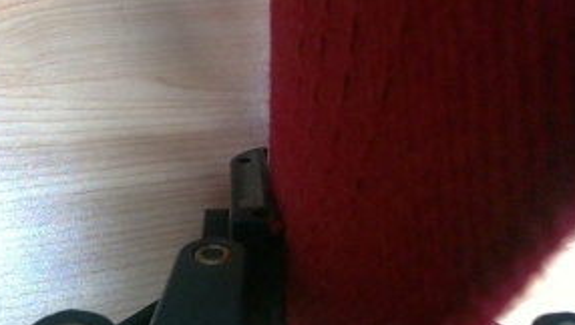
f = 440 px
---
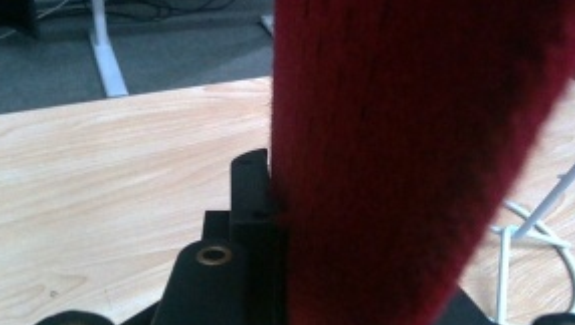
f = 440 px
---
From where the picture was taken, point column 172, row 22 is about 182.6 centimeters away.
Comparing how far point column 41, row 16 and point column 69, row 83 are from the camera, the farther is point column 41, row 16.
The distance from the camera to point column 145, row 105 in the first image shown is 14.4 centimeters.
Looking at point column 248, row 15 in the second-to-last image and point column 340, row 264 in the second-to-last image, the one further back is point column 248, row 15 in the second-to-last image.
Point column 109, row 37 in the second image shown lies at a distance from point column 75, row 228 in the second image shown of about 156.3 centimeters.
